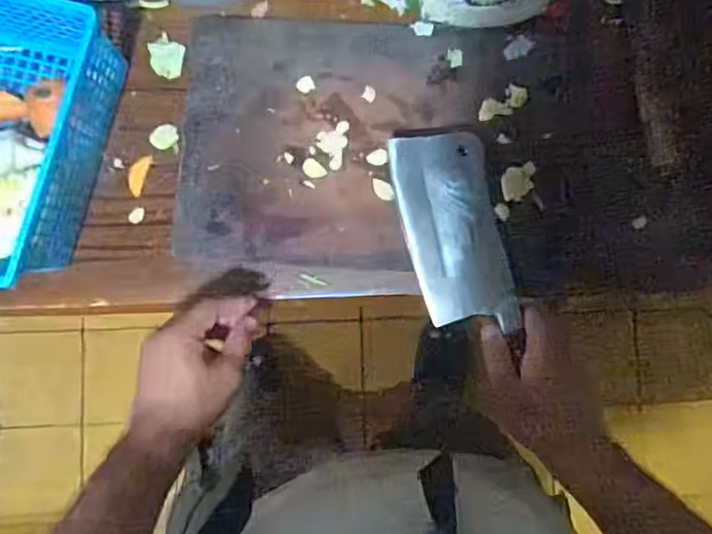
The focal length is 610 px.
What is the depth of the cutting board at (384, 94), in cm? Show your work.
Edge pixels: (180, 163), (561, 178)
True size ≈ 37.2 cm
Apparent size = √((561 - 180)² + (178 - 163)²) = 381 px
Distance = focal length · true size / apparent size = 610 · 37.2 / 381 = 59.6 cm
